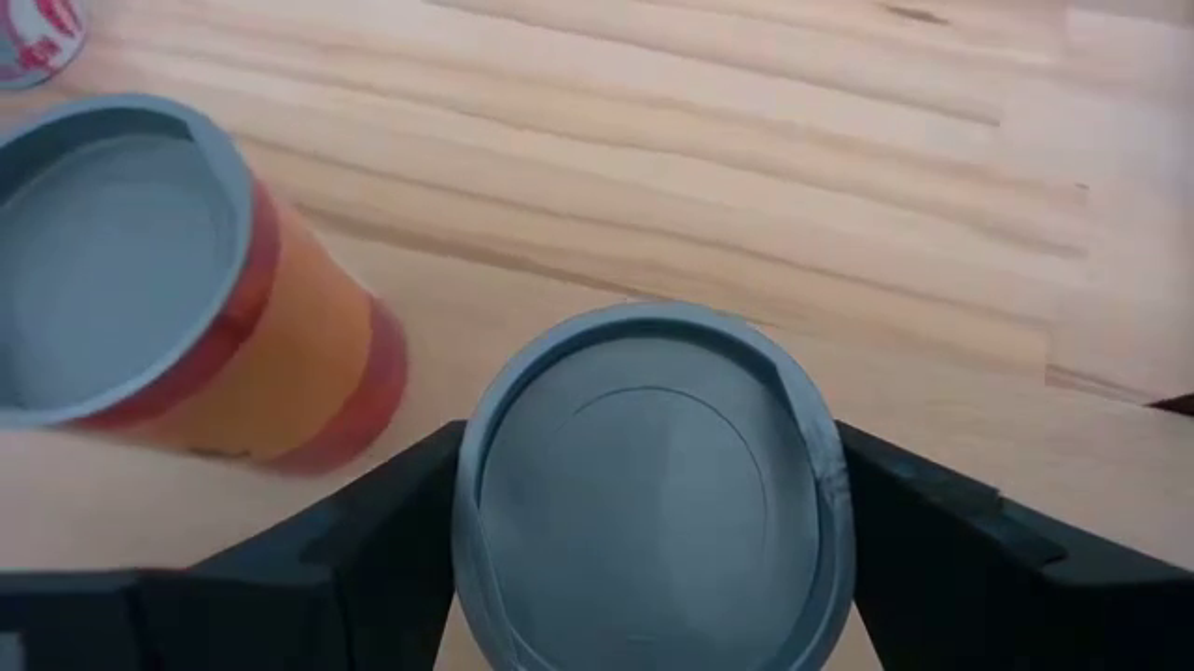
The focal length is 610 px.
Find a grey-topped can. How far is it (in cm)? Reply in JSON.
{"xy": [653, 524], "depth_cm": 9.4}
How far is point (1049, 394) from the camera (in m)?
0.217
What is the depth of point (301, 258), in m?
0.125
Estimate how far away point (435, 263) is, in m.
0.246
